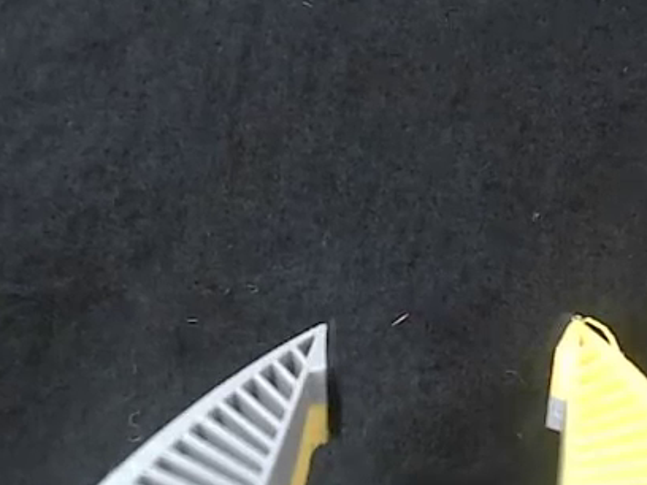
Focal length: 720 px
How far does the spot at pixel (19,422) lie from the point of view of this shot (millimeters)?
159 mm
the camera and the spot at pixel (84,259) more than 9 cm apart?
yep
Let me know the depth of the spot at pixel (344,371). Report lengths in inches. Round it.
6 in
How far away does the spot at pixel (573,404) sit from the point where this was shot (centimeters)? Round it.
11 cm
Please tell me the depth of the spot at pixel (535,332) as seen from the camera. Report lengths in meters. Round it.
0.15 m
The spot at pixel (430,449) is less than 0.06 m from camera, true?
nope
